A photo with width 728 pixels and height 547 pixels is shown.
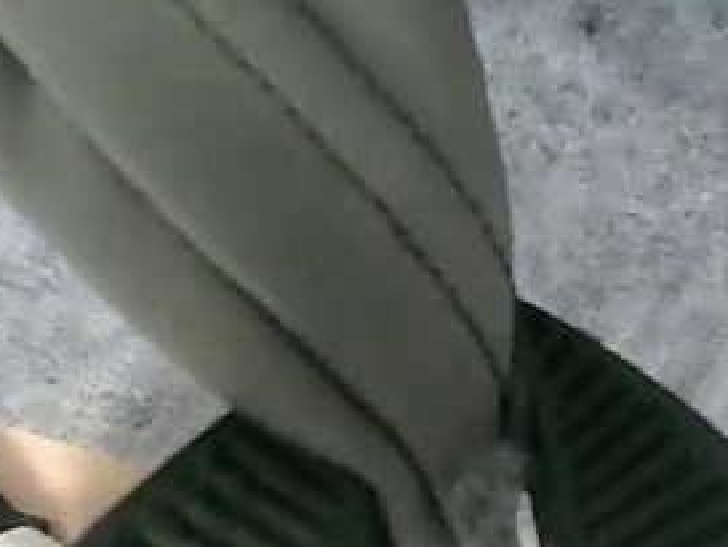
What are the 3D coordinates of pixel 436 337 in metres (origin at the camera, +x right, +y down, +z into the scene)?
(0.007, 0.006, 0.120)

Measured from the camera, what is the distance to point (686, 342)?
176 mm

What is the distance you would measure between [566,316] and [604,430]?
0.231 ft

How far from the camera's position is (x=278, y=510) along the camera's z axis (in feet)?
0.343

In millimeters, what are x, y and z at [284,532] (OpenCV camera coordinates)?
(-6, 21, 103)

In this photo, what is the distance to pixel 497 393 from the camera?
0.409 feet

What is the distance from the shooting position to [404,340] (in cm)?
11.9

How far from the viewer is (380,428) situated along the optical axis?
119 millimetres

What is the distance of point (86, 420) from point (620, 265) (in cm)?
9.9

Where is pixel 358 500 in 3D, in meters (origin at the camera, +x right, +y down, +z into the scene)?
(0.000, 0.020, 0.110)

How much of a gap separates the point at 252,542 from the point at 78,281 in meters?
0.108

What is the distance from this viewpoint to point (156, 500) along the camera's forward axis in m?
0.103

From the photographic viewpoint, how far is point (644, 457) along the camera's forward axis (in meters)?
0.105

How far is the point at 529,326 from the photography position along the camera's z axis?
12.8 cm

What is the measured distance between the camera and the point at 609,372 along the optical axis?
4.63 inches
